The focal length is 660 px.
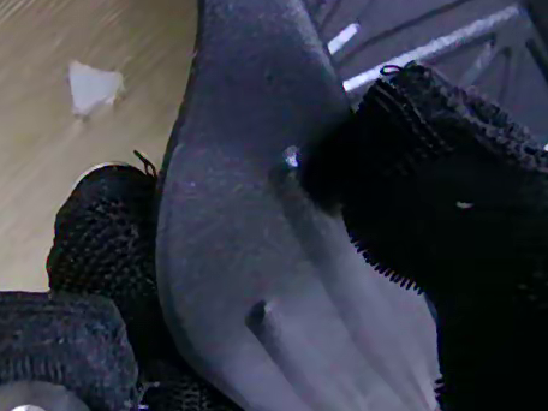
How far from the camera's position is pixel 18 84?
13.0 centimetres

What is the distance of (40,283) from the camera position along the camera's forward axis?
0.168 metres

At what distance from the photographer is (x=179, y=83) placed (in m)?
0.160

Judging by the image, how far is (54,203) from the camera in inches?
6.10

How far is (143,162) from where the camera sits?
167 mm

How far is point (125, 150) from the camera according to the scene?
16.1 centimetres

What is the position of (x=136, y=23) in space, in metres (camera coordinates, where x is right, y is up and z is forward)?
(-0.030, 0.039, 0.141)

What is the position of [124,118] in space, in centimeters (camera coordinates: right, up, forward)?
(-3.6, 2.1, 15.4)

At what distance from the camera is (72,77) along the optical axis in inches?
5.42

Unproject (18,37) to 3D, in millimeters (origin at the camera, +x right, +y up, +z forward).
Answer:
(-50, 33, 124)

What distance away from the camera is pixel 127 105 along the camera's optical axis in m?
0.152

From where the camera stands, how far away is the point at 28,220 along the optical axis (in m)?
0.153
